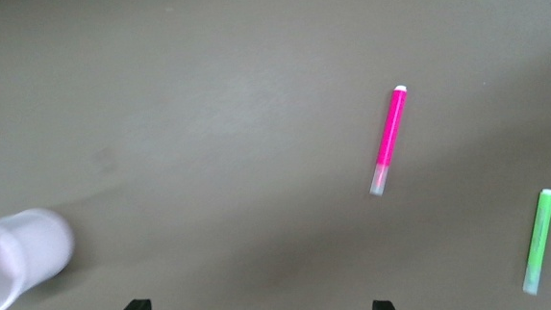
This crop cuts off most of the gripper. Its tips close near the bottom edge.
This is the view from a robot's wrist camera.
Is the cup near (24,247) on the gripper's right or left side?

left

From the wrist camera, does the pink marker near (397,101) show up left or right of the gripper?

right

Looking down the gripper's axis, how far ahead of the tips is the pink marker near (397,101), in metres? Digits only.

0.287

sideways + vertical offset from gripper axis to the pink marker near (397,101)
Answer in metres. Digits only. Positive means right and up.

(0.141, 0.116)

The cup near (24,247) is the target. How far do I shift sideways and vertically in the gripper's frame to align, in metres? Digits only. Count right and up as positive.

(-0.235, -0.028)

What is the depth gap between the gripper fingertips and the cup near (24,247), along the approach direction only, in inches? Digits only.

7.0

